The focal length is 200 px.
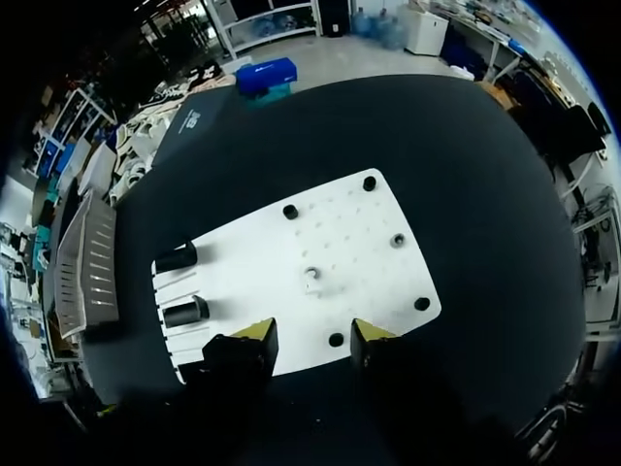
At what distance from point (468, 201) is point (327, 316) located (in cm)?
19.7

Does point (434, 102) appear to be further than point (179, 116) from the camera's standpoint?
No

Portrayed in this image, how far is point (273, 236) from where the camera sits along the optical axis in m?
0.191

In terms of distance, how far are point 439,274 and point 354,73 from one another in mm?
1913

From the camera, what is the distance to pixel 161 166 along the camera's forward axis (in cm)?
26.0

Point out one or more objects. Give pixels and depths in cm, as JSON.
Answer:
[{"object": "small white earbud", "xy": [310, 280], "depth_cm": 17.5}]

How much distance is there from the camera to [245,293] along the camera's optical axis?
181 millimetres

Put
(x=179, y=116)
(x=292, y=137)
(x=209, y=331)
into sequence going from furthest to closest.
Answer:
(x=179, y=116)
(x=292, y=137)
(x=209, y=331)

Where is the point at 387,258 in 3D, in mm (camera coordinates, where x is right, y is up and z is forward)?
(64, -13, 173)

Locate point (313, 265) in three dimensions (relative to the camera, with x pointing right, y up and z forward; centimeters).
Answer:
(-0.1, -1.9, 18.0)

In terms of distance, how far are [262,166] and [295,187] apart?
5.3 cm

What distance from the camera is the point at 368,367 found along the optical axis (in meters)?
0.083

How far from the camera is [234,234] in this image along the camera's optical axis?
0.647 feet

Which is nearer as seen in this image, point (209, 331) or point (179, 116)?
point (209, 331)

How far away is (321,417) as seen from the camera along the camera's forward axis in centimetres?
14.9

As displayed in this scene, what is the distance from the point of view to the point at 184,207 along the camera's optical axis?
8.90 inches

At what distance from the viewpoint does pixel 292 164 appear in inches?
8.55

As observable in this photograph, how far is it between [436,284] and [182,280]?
264 mm
